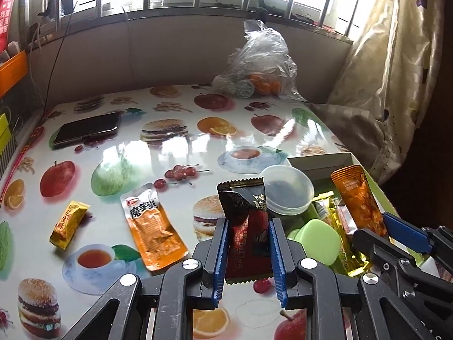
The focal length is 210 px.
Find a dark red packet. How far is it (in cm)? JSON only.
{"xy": [243, 202], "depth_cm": 11.5}
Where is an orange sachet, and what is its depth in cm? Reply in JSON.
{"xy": [161, 247], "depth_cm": 21.4}
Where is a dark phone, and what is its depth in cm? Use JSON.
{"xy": [99, 126], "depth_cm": 33.3}
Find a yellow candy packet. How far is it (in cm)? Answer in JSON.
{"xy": [79, 209], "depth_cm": 20.7}
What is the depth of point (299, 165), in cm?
32.4
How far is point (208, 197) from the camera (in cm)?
28.2
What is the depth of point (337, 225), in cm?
24.9
